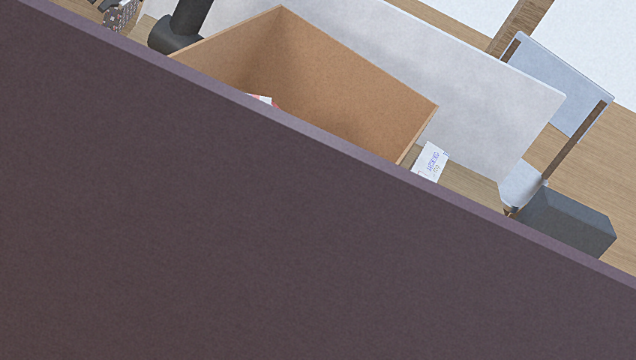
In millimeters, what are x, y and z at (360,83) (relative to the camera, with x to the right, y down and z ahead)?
(90, -204, 1596)

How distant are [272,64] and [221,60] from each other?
225mm

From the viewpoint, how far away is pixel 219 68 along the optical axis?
1463mm

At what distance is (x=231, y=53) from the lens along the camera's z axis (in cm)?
147.4

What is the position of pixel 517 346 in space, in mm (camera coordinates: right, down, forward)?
(174, 146, 659)

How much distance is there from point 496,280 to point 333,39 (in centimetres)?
103.6

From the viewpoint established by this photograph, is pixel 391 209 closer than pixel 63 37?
No

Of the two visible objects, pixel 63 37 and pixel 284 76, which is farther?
pixel 284 76

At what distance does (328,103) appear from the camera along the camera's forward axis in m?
1.64

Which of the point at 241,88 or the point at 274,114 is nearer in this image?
the point at 274,114

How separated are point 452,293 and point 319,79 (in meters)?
1.05

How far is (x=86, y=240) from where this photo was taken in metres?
0.63

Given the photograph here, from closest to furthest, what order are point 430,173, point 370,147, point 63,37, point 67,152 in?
point 63,37, point 67,152, point 430,173, point 370,147

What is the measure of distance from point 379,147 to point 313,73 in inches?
8.43

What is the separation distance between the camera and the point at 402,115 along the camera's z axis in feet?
5.22

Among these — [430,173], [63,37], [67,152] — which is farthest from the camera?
[430,173]

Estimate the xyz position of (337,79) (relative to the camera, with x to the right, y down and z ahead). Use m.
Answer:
(0.043, -0.216, 1.610)

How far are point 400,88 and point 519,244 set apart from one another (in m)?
1.00

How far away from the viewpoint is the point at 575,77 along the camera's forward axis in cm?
269.2

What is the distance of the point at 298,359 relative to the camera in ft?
2.25

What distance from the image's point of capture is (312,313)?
0.66 m

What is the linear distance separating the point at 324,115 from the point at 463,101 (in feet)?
1.27

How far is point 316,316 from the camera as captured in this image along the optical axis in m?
0.66
